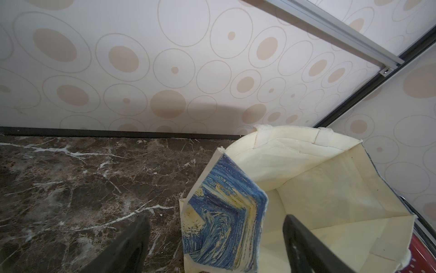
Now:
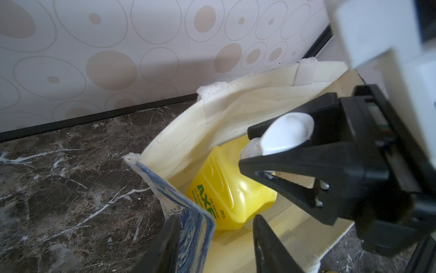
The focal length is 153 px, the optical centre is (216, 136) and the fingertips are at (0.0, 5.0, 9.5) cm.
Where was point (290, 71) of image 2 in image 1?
[313, 132]
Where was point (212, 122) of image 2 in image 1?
[255, 150]
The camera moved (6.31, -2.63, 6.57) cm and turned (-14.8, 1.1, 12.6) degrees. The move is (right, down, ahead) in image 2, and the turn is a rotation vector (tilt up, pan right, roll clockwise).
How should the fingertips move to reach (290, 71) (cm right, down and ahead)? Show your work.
Match in image 1: (313, 132)
Lens distortion: small
Without the rotation = (313, 132) rotated by (14.8, -1.1, -12.6) degrees = (307, 70)
Disparity in x = 307 - 290 = 17 px
Pixels from centre = 307 - 216 = 91 px
Depth = (focal length * move right - pixels from centre * move ahead) / disparity = (153 * 6.31 - 91 * 6.57) / 17 = (965.43 - 597.87) / 17 = 367.56 / 17 = 21.6 cm
Right of the camera ≈ 10.5 cm
Down from the camera ≈ -8.5 cm
From the fingertips = (right, down, depth) - fingertips = (10.5, -8.5, 21.6) - (0.0, 5.0, 9.5) = (10.5, -13.5, 12.1) cm
Would closing now pinch that exact spot? no
